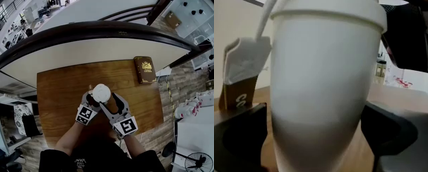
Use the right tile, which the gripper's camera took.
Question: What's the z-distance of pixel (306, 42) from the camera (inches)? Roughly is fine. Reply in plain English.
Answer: The distance between the lens and pixel (306, 42) is 2 in.

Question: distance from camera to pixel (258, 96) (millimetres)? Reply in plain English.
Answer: Relative to the camera, pixel (258, 96) sits at a depth of 279 mm.

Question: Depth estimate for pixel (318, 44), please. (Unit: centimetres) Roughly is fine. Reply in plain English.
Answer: Measured from the camera, pixel (318, 44) is 6 cm away.

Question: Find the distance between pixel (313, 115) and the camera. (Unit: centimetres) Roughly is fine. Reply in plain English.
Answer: In this image, the depth of pixel (313, 115) is roughly 8 cm.

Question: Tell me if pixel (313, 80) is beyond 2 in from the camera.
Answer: Yes

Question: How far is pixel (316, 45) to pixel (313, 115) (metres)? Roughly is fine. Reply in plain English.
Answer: The straight-line distance between pixel (316, 45) and pixel (313, 115) is 0.05 m.

